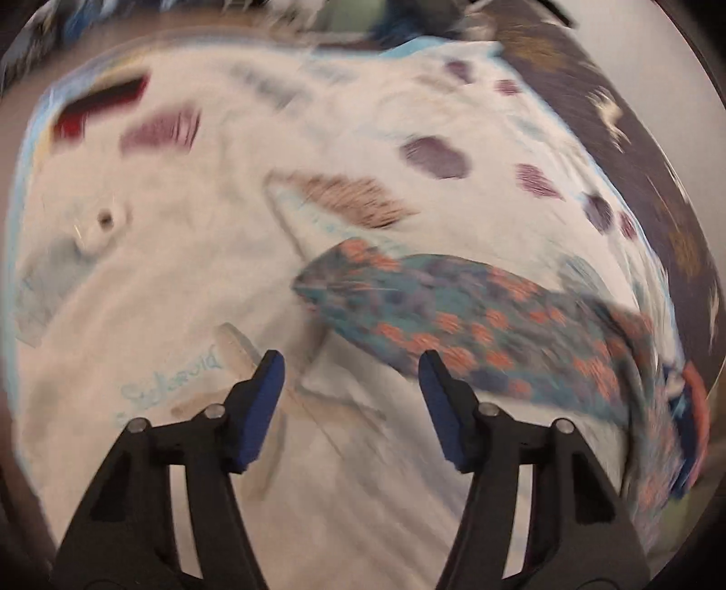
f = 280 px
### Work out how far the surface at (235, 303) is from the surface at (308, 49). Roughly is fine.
568 mm.

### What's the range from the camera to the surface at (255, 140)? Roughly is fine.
255 mm.

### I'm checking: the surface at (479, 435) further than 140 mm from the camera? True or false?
False.

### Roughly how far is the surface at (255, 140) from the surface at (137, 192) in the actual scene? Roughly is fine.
135 mm.

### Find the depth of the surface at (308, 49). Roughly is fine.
423 mm.

